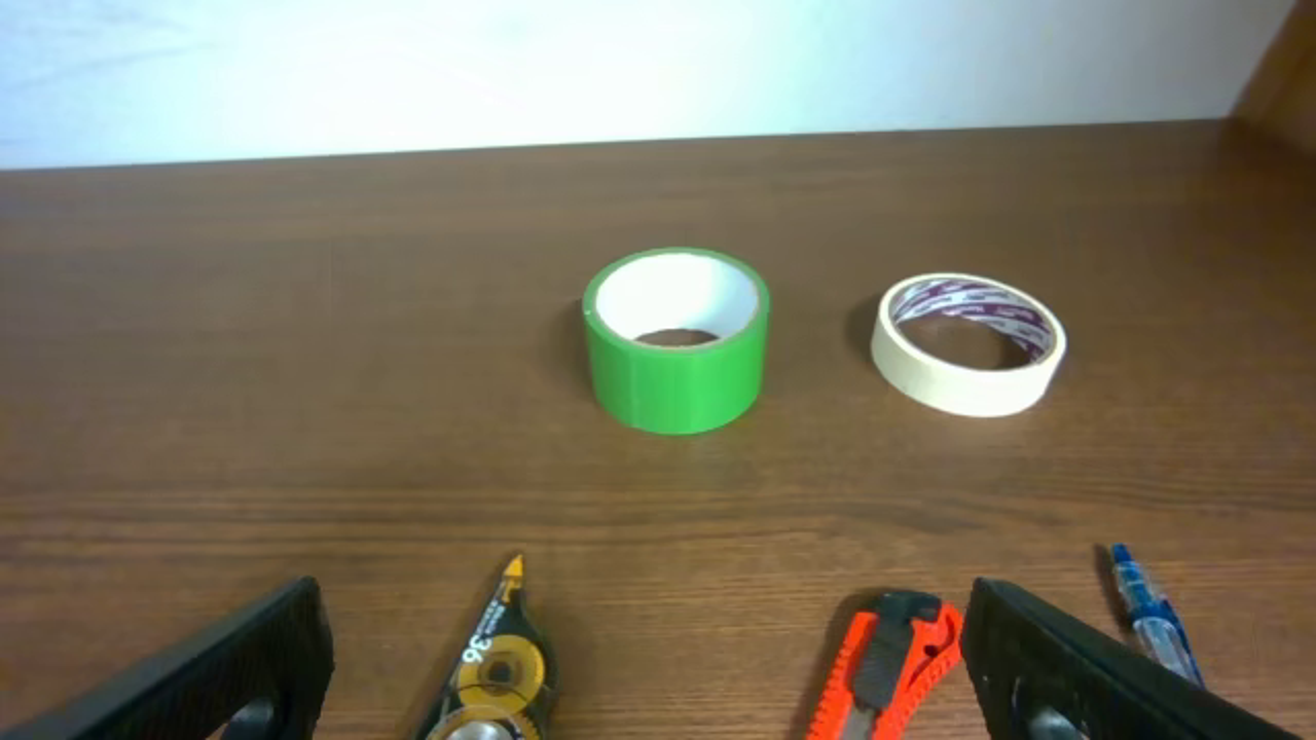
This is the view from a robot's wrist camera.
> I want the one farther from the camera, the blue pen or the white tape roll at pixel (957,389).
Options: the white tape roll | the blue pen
the white tape roll
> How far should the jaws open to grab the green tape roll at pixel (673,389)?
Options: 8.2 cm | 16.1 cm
8.2 cm
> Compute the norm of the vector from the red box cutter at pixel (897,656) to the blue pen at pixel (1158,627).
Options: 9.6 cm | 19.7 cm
9.6 cm
